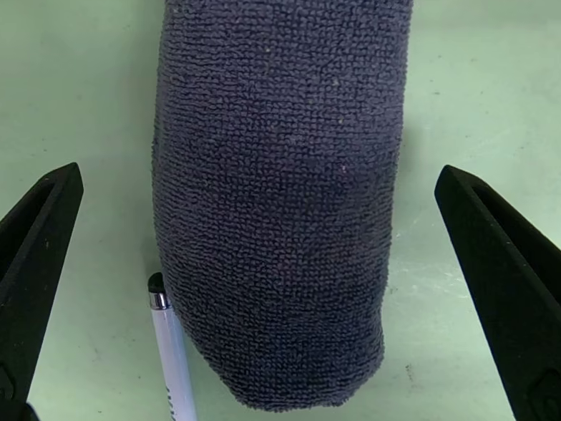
How much farther pixel column 435, row 331 is than pixel column 197, row 57 from the camera: 3 inches.
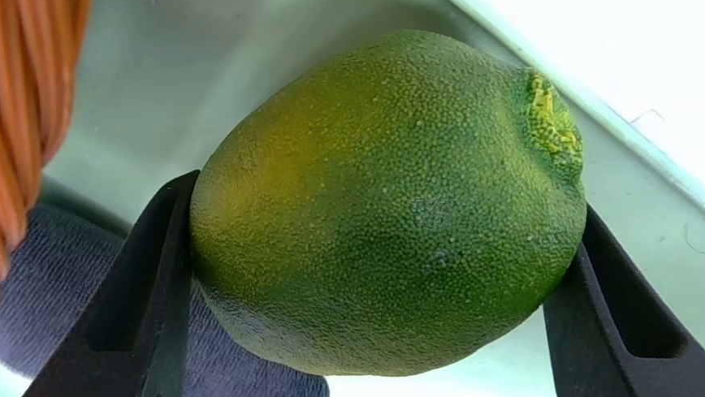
How much farther pixel column 456, row 376 is than pixel column 586, row 38 from the camera: 3 inches.
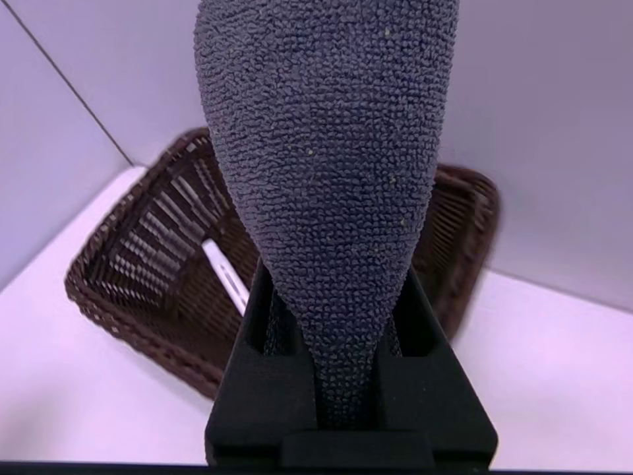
How much farther pixel column 161, row 187 is than pixel column 528, row 167 from the camera: 5 inches.
